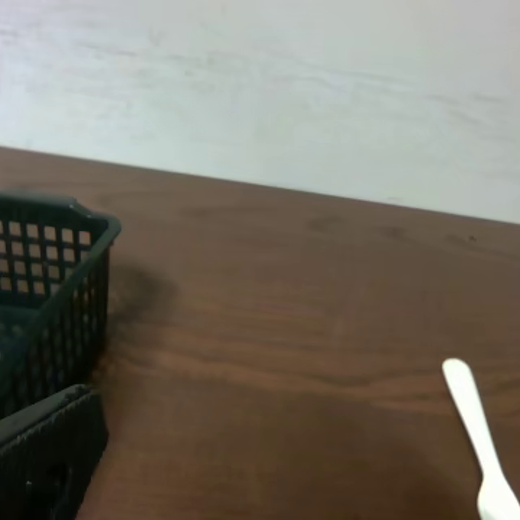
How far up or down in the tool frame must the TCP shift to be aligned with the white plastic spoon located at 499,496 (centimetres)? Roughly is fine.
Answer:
Down: 17 cm
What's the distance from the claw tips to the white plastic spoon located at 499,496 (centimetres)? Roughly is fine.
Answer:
Roughly 23 cm
